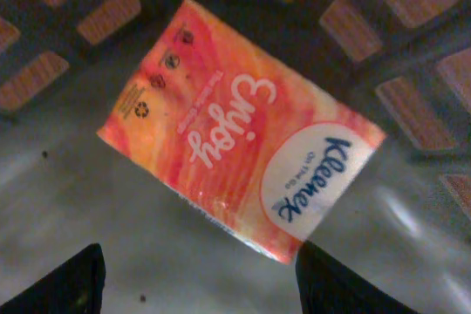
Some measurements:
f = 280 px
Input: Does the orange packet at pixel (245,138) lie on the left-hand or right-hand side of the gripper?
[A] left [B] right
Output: [B] right
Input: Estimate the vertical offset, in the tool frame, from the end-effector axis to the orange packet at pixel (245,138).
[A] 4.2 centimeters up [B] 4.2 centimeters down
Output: [A] 4.2 centimeters up
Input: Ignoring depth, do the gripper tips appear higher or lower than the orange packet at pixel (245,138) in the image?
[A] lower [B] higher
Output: [A] lower
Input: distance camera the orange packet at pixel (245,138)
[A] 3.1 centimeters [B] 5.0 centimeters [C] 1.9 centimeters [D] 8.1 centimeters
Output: [D] 8.1 centimeters
